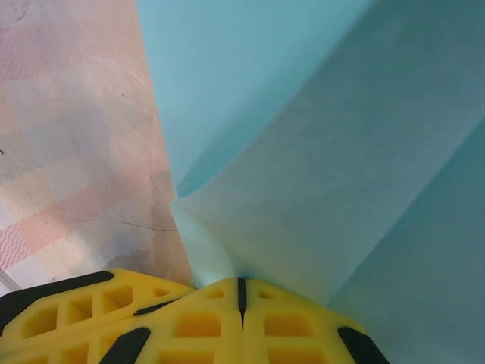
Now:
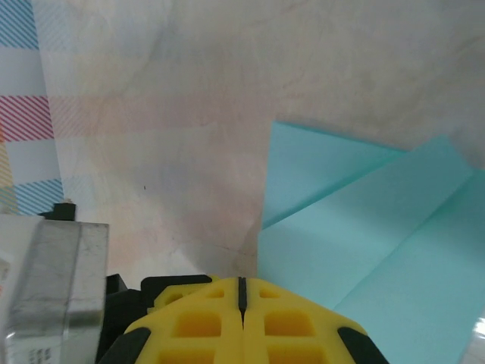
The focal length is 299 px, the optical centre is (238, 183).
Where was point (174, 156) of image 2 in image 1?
[14, 93]
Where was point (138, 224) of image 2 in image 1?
[18, 204]
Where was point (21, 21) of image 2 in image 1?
out of view
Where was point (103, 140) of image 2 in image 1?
out of view
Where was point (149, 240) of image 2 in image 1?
[39, 222]
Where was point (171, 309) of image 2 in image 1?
on the gripper
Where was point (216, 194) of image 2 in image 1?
[90, 144]
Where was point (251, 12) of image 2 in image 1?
out of view
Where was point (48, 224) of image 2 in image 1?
out of view
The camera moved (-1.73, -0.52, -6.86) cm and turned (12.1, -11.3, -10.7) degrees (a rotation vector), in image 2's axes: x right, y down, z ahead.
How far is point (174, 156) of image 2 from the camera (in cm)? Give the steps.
Match in image 1: (14, 93)
Lens distortion: small
Without the rotation = (14, 93) rotated by (-12.1, 11.3, 10.7) degrees = (114, 136)
Shift in x = 114 - 174 = -60 px
Pixels from centre = 114 - 238 = -124 px
Depth = (focal length × move right - pixels from centre × move ahead) / shift = (299 × (-1.73) - (-124) × (-6.86)) / (-60) = (-517.27 - 850.64) / (-60) = -1367.91 / (-60) = 22.8 cm
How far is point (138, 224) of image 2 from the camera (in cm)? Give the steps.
Match in image 1: (18, 204)
Lens distortion: small
Without the rotation = (18, 204) rotated by (-12.1, 11.3, 10.7) degrees = (89, 230)
Shift in x = 89 - 138 = -49 px
Pixels from centre = 89 - 238 = -149 px
Depth = (focal length × move right - pixels from centre × move ahead) / shift = (299 × (-1.73) - (-149) × (-6.86)) / (-49) = (-517.27 - 1022.14) / (-49) = -1539.41 / (-49) = 31.4 cm
